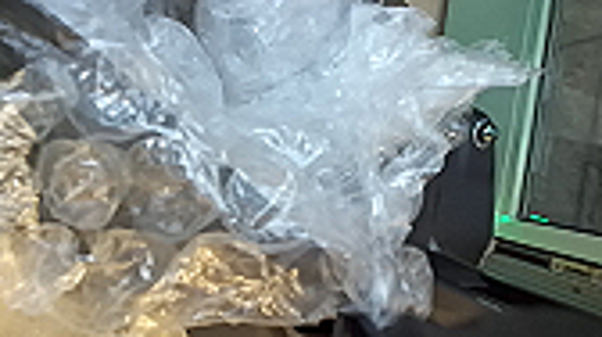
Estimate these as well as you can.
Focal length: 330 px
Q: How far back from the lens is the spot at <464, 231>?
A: 60.2 cm
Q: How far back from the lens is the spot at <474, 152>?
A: 60.2 cm
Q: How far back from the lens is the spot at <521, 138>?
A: 75.8 cm
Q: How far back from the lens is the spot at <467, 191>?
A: 60.0 cm
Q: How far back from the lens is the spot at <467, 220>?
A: 60.5 cm
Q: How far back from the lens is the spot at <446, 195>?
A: 57.7 cm
